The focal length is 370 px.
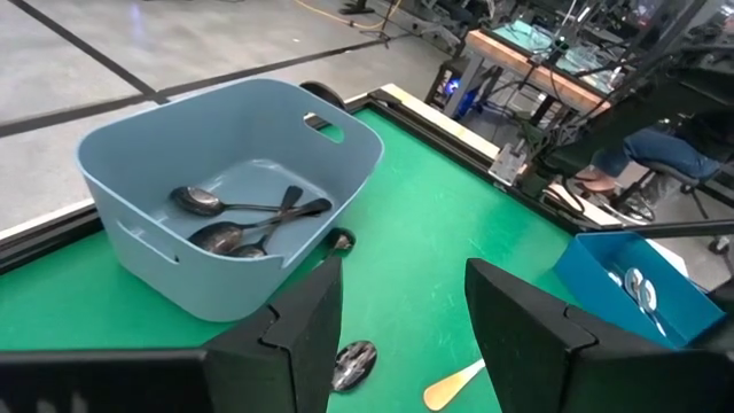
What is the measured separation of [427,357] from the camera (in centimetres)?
38.6

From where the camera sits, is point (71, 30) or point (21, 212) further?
point (71, 30)

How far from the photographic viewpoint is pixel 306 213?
0.469 meters

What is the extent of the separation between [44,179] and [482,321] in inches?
67.60

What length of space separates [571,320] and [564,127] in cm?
65.4

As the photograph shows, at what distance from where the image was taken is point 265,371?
0.050 m

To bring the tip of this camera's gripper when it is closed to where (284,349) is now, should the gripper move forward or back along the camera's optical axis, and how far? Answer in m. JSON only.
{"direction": "back", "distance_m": 0.051}

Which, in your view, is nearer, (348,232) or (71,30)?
(348,232)

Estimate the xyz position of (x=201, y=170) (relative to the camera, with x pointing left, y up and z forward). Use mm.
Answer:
(196, 46, 427)

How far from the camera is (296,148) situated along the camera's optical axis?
0.497 m

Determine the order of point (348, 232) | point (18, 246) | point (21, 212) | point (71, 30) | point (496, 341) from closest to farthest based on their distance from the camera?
point (496, 341) < point (18, 246) < point (348, 232) < point (21, 212) < point (71, 30)

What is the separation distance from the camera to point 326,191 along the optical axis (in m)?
0.507

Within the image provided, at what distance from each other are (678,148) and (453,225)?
2048 millimetres

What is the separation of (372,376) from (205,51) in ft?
8.602

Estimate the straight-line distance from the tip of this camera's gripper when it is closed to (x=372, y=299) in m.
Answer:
0.317

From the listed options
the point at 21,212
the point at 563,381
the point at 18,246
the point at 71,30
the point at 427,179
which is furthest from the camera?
the point at 71,30

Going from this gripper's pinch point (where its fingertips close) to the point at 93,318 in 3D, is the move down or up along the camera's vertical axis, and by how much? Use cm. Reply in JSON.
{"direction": "down", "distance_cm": 6.9}

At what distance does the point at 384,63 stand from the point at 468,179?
2.973 metres

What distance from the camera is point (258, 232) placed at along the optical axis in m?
0.419

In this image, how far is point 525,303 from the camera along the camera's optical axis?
7.5 cm

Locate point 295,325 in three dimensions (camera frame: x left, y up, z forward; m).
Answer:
(0.014, -0.021, 0.066)

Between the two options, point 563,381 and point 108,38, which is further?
point 108,38

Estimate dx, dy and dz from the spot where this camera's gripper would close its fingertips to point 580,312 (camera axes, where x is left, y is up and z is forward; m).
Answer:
(-0.031, -0.001, -0.038)

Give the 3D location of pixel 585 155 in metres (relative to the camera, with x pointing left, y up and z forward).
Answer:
(-0.350, 0.089, 0.601)

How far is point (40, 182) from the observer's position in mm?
1299

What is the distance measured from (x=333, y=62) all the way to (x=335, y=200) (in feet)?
9.051

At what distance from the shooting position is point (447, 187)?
647 millimetres
